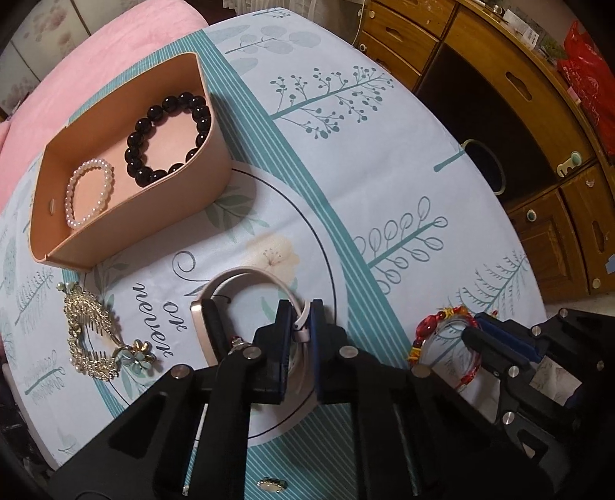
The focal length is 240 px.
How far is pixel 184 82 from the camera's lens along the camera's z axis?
0.149 meters

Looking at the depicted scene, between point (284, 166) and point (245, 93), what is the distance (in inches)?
3.38

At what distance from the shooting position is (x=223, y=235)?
0.140m

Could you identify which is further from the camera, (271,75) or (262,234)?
(271,75)

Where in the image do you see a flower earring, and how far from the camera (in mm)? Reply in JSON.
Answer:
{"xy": [140, 356], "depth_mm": 118}

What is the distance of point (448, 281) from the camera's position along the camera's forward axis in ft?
0.446

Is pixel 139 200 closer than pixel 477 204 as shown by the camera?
Yes

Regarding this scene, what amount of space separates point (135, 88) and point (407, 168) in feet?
0.759

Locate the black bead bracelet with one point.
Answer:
(169, 139)

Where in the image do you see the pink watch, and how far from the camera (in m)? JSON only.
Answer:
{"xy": [215, 319], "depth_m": 0.115}

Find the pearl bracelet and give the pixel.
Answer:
(90, 192)

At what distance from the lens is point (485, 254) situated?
5.55 inches

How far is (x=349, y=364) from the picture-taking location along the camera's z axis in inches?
2.74

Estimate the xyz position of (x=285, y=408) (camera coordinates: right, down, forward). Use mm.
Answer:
(-10, 99, 116)

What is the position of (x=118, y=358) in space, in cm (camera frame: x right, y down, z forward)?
(-13.2, 8.4, 11.6)

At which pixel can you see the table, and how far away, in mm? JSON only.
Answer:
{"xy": [384, 162], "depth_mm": 155}

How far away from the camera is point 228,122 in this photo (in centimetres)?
16.1

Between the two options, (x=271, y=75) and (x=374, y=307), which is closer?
(x=374, y=307)

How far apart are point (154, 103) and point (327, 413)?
10.74 inches

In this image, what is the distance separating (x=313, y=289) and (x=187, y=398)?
93 mm

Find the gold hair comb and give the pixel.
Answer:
[90,335]

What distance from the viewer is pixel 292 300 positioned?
5.06 inches

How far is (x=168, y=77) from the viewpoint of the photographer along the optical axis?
0.138 m
